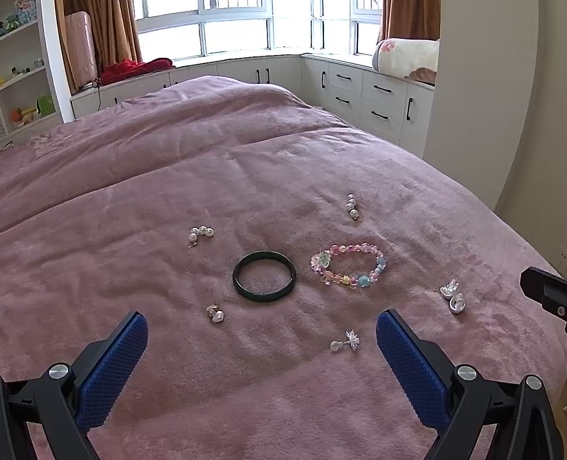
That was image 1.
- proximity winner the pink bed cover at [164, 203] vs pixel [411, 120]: The pink bed cover at [164, 203]
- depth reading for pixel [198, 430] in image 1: 18.2 cm
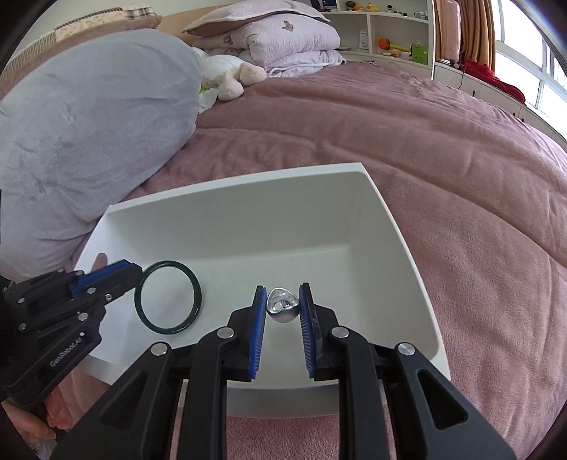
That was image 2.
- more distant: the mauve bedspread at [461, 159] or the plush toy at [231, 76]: The plush toy
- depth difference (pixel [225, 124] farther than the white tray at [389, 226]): 33.9 cm
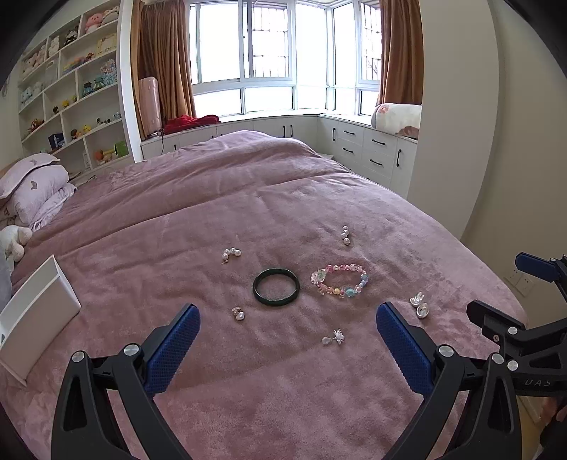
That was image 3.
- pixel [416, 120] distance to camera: 101.6 cm
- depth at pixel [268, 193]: 57.5 cm
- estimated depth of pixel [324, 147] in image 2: 33.5 cm
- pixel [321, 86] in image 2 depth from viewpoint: 46.7 cm
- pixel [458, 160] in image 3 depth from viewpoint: 65.9 cm
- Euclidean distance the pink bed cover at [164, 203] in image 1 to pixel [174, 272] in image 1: 16.4 cm
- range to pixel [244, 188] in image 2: 18.5 cm
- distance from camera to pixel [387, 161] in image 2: 28.9 cm
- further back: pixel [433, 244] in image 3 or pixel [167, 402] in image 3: Pixel [433, 244] in image 3
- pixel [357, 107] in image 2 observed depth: 39.5 cm
